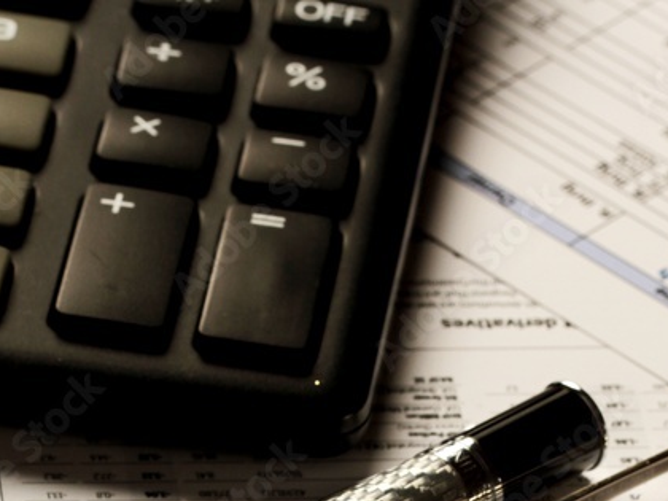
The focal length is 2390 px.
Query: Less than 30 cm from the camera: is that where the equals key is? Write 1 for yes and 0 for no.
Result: 0
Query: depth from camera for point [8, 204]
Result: Maybe 35.8 cm.
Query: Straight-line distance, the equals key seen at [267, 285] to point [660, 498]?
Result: Somewhere around 6.8 cm.
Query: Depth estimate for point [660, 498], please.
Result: Its depth is about 36.5 cm.
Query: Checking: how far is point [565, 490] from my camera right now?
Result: It's 36.4 cm away.
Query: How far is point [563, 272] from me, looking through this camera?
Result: That's 39.0 cm.
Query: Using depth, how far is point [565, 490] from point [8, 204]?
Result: ~9.4 cm
